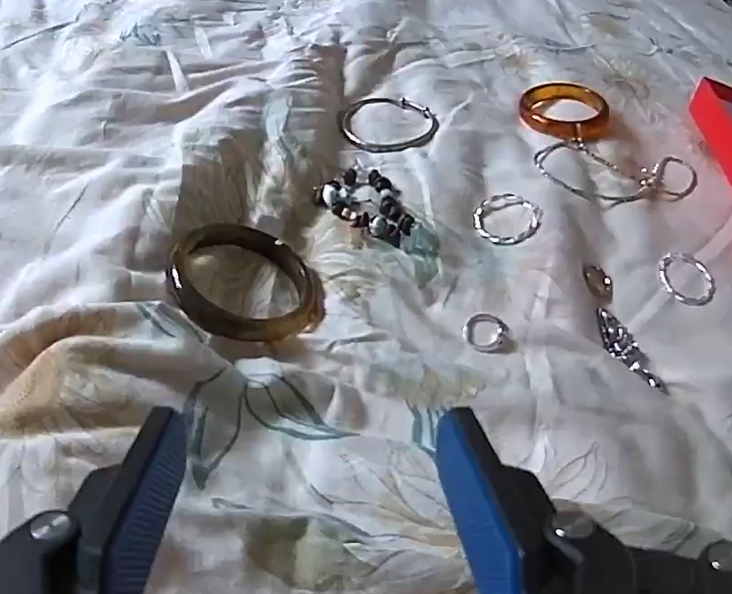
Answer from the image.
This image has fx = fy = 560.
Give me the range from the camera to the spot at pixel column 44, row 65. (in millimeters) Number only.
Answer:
413
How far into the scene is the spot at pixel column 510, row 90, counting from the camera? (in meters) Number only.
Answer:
0.449
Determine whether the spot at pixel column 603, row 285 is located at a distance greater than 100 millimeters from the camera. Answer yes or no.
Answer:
Yes.
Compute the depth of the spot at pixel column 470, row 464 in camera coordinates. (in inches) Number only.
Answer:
3.9
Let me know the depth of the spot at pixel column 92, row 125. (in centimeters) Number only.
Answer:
33.5
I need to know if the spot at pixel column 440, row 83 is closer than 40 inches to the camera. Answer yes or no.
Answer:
Yes.
